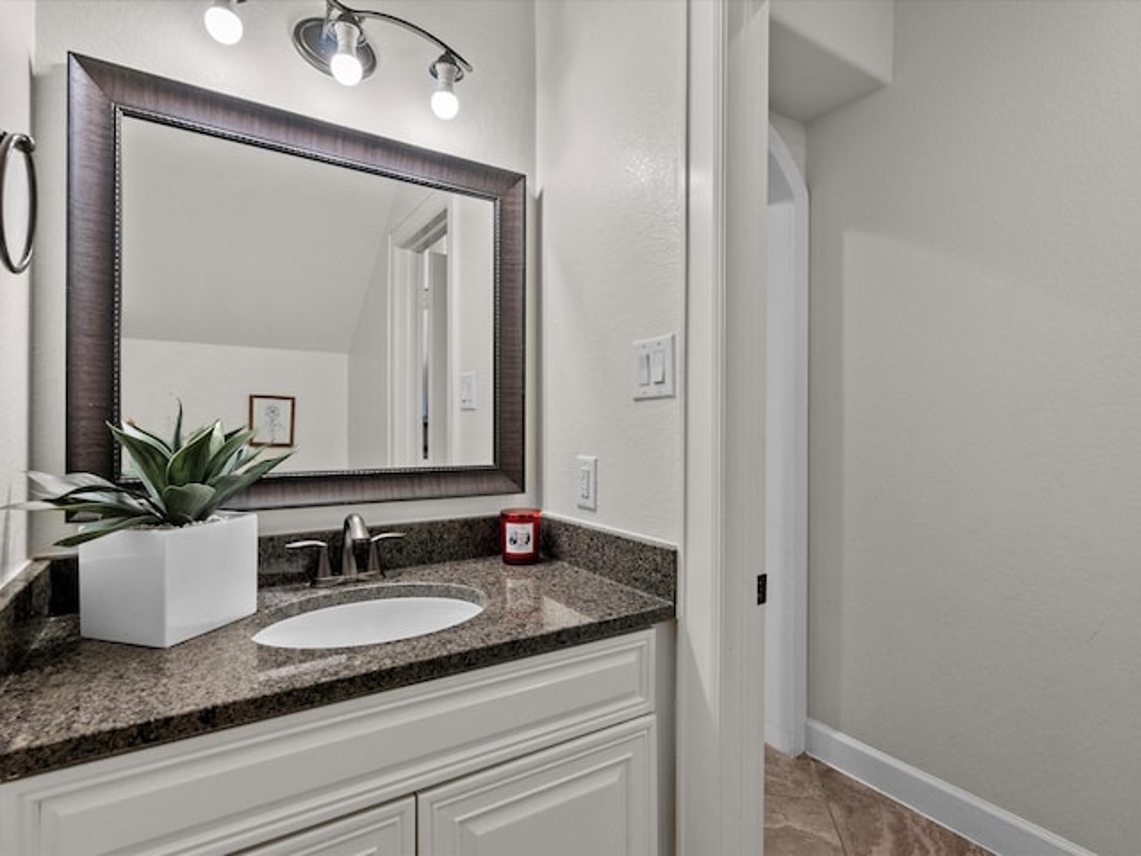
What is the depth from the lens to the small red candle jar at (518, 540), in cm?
143.0
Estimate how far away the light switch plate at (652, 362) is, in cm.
120.6
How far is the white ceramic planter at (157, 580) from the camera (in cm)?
91.3
